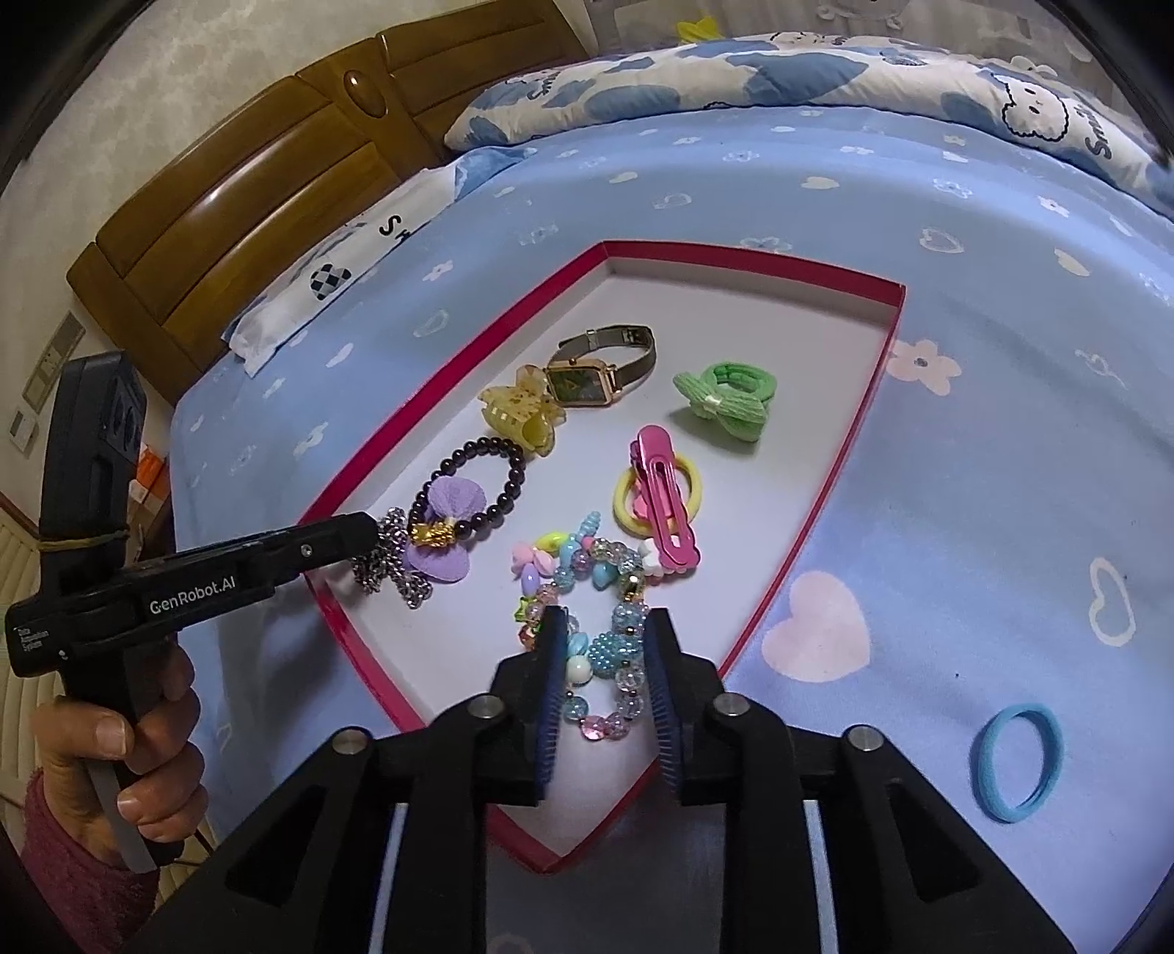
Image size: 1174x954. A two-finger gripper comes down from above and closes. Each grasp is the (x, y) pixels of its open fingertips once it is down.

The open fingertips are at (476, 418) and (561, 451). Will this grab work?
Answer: Yes

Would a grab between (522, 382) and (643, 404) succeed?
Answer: No

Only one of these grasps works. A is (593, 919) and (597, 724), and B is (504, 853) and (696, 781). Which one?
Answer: B

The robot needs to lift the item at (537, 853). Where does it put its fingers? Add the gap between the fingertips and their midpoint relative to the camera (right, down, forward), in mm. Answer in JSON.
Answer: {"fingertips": [[577, 793], [618, 884]], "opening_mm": 33, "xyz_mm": [1, 101, 108]}

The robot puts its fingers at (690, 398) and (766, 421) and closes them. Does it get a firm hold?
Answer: No

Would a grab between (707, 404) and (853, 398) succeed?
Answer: No

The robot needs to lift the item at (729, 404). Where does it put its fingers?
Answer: [[656, 409], [801, 395]]

